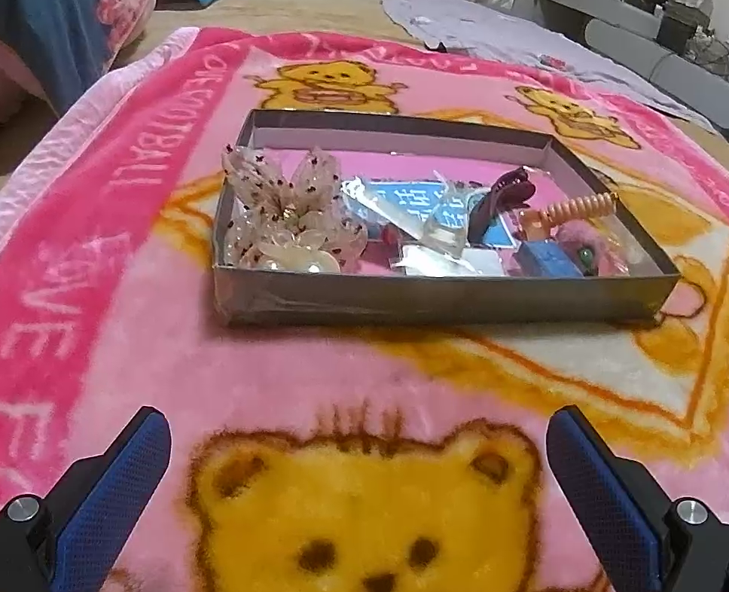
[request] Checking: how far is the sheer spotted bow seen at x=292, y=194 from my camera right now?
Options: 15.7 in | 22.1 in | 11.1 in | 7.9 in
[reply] 11.1 in
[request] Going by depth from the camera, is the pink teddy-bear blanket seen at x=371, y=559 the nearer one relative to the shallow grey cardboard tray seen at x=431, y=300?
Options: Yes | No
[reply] Yes
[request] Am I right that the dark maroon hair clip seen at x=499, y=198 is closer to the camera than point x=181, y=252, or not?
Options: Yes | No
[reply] No
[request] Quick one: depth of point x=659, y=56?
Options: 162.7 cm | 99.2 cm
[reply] 162.7 cm
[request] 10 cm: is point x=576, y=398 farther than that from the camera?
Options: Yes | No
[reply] Yes
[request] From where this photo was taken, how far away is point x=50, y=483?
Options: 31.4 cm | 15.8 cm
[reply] 15.8 cm
